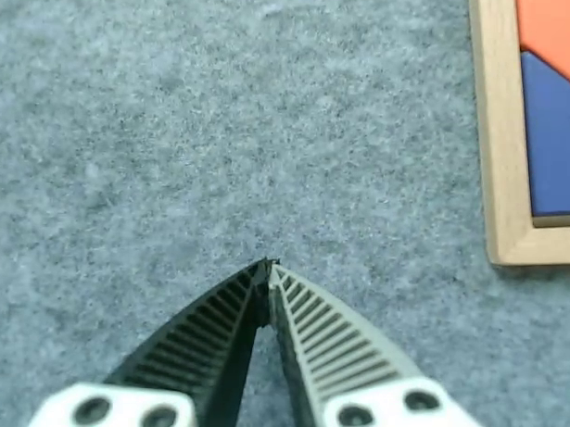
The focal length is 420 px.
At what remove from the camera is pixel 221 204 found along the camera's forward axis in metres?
0.13

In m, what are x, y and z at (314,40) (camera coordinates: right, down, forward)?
(0.009, -0.054, 0.130)

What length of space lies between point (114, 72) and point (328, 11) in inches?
2.79

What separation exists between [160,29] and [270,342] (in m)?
0.10

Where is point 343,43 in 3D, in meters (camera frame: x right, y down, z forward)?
(0.018, -0.053, 0.129)

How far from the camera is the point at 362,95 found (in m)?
0.13

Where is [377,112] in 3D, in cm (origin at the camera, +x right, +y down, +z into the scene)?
(2.8, -3.1, 12.7)

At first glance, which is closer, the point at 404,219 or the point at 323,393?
the point at 323,393

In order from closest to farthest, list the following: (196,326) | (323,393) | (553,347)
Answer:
1. (323,393)
2. (196,326)
3. (553,347)

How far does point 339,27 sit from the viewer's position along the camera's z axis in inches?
5.10

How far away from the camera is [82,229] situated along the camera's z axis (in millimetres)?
134

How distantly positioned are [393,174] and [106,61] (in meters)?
0.10

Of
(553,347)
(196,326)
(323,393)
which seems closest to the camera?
(323,393)

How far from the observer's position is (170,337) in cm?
9.4

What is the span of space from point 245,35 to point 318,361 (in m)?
0.10

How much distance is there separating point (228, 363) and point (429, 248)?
0.07 m

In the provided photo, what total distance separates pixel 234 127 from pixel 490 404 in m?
0.11

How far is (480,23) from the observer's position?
11.7cm

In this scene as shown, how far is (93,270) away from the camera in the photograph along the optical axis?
0.13 meters

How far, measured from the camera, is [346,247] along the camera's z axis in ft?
0.41

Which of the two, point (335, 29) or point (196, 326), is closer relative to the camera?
point (196, 326)

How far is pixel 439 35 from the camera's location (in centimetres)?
12.6

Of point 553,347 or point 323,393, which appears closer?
point 323,393
